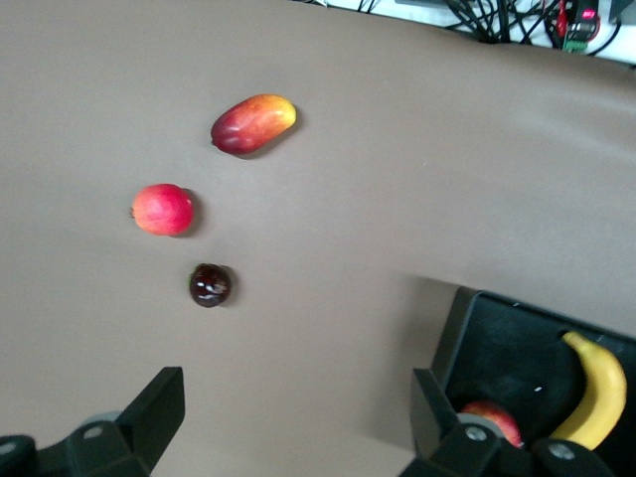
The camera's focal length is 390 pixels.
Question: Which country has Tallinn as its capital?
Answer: Estonia

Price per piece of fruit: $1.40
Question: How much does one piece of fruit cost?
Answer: $1.40

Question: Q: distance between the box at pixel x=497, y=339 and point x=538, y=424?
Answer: 13.6cm

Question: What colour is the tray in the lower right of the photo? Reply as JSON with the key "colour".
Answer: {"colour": "black"}

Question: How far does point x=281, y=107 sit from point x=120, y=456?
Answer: 48.6cm

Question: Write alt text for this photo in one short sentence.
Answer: Several fruits lie on a plain table and in a tray, seen from above past two gripper fingers.

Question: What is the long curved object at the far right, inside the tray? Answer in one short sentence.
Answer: It is a banana.

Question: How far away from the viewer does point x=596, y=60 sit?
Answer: 52.0cm

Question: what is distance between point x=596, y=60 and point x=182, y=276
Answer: 66.4cm

